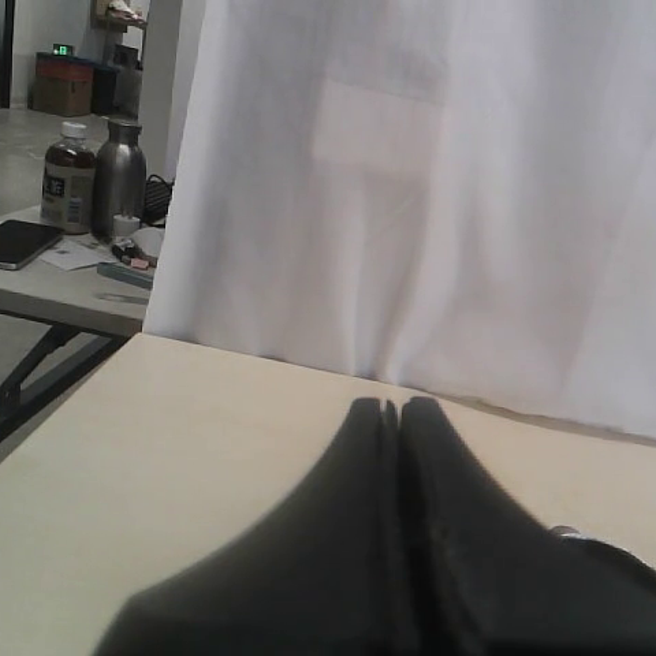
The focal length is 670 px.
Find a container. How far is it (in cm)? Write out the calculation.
Pixel: (70, 163)
Edge pixels: (64, 230), (73, 123)
Size in the image = √((73 − 64)² + (230 − 123)²) = 107 px
Actual size ≈ 16.2 cm
Distance from the camera = focal length × actual size / size in the image = 670 × 16.2 / 107 = 101.4 cm
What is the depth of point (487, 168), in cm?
66.3
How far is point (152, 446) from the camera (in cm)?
54.0
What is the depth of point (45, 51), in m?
4.76
